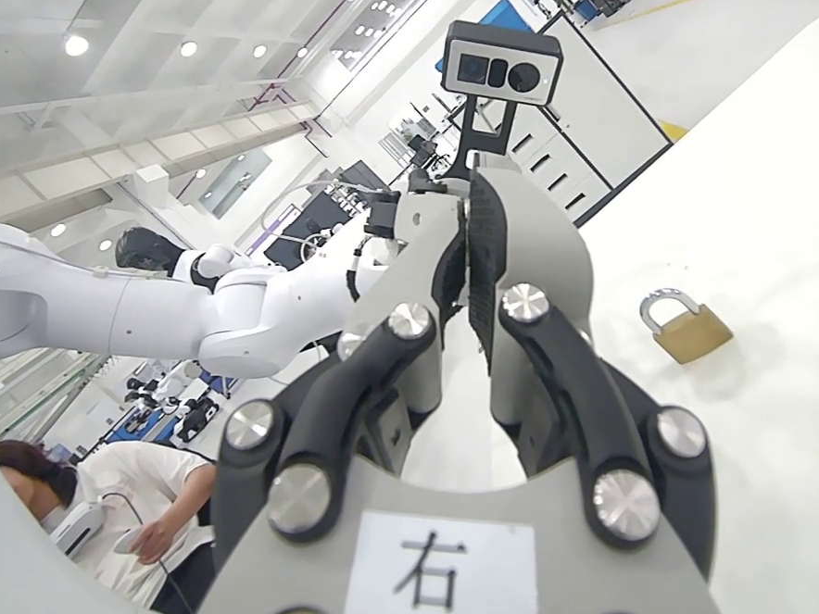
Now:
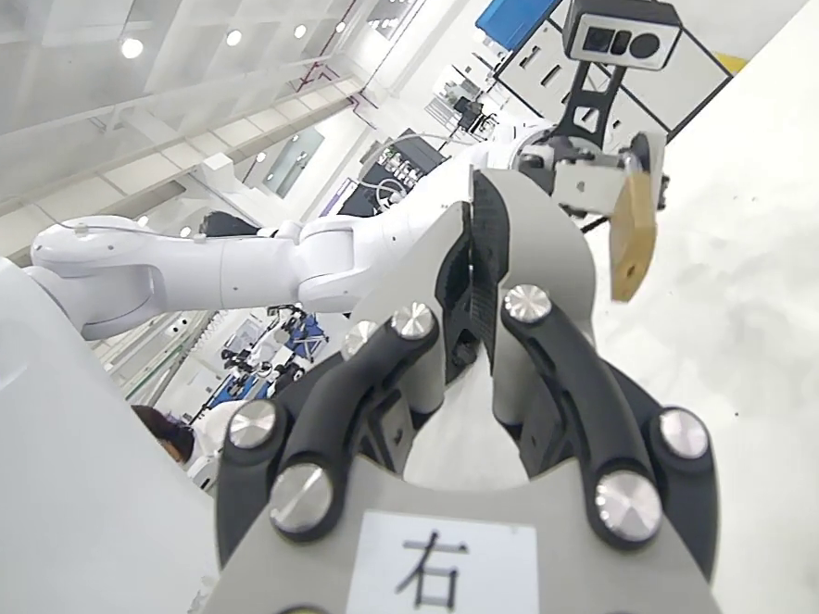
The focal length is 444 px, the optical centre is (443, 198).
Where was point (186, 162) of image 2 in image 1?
[117, 171]
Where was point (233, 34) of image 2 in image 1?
[188, 45]
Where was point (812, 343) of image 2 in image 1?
[744, 424]
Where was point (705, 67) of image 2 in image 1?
[647, 131]
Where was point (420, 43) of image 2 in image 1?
[381, 79]
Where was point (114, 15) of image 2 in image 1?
[62, 9]
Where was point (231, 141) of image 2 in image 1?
[170, 153]
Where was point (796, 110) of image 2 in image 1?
[732, 182]
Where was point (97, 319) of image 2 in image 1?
out of view
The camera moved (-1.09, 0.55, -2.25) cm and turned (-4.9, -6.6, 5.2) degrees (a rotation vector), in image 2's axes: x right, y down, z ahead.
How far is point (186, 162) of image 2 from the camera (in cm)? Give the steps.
Match in image 1: (117, 171)
Lens distortion: too large to triangulate
Depth ≈ 488.5 cm
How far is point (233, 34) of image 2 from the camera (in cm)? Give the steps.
Match in image 1: (188, 45)
Lens distortion: small
Without the rotation = (188, 45) rotated by (4.9, 6.6, -5.2) degrees = (232, 33)
Parallax in x = 232 - 233 = -1 px, too small to triangulate
Depth ≈ 488.3 cm
